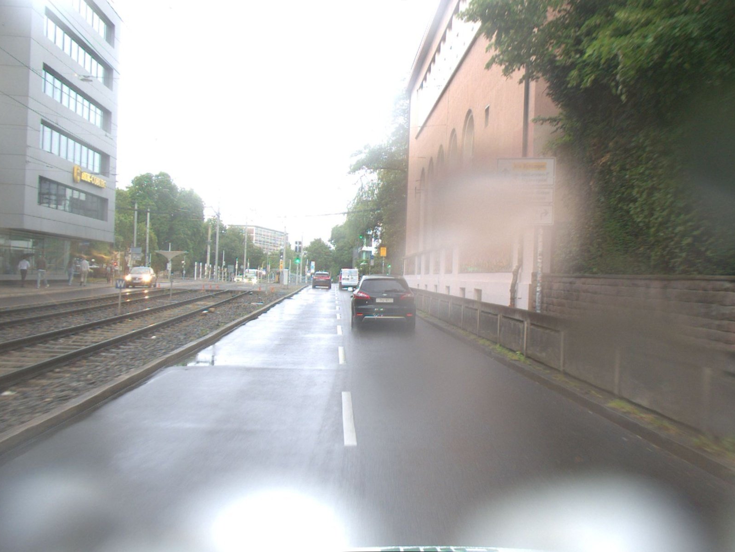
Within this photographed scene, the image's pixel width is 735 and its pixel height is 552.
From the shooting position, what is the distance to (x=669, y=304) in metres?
11.9

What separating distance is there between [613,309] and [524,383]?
453 centimetres

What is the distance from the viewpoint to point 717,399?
257 inches

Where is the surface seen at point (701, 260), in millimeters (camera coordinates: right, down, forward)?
(5585, -243, 12179)

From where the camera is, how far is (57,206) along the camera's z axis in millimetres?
45920

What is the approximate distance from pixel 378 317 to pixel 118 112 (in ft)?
142

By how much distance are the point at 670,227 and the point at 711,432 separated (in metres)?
7.17

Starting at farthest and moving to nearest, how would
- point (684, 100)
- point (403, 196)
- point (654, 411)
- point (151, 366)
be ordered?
point (403, 196)
point (684, 100)
point (151, 366)
point (654, 411)

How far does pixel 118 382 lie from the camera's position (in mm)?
9454

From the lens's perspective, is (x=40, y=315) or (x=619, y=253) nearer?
(x=619, y=253)

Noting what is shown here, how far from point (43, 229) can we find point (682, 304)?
129 ft

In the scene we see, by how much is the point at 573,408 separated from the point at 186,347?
795 centimetres

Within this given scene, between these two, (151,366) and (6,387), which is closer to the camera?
(6,387)

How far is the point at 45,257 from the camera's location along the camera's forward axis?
44310 millimetres

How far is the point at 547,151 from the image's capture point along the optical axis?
2087cm

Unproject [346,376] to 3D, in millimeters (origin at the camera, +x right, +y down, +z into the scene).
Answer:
(-309, 1441, 11221)

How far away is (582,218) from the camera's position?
17.2 m

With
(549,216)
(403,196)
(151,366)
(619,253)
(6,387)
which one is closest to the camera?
(6,387)

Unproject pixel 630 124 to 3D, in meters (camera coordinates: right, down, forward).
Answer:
(5.05, -2.77, 13.99)

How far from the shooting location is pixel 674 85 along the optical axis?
12.0 meters

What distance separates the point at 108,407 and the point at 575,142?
12.9m

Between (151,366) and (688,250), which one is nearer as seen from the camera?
(151,366)

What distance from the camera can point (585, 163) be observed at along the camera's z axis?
1641 cm
